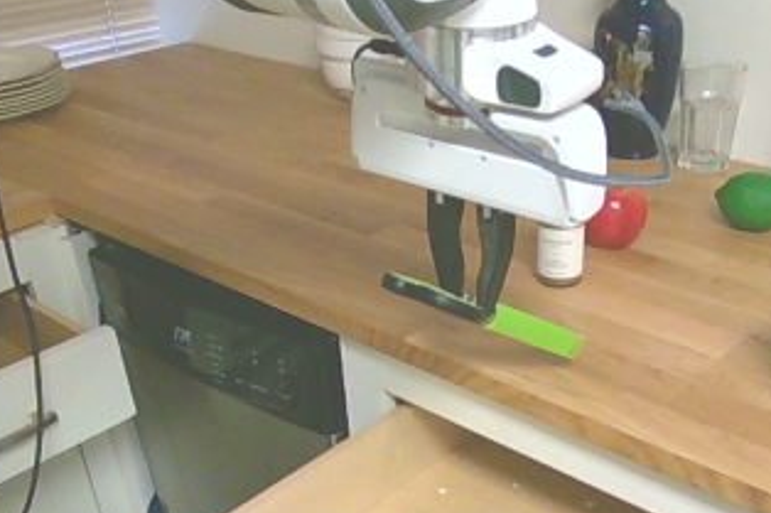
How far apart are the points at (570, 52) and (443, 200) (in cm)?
14.2
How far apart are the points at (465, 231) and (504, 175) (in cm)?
8.5
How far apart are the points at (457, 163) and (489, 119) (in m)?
0.046
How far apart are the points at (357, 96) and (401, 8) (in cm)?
18.1
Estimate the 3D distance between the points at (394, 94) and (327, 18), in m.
0.134
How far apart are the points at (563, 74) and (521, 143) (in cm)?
5.6
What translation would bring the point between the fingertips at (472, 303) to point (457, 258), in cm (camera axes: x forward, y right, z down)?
-1.8, -1.1, -3.2
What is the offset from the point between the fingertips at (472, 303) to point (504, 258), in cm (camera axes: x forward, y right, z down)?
-3.2, 2.4, -3.0
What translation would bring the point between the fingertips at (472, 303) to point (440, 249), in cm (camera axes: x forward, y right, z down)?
-2.1, -2.4, -3.9
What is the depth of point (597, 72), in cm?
61.3
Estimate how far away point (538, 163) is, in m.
0.625
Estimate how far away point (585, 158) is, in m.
0.611
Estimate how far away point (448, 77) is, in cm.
60.5
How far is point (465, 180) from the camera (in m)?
0.667
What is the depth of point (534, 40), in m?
0.612
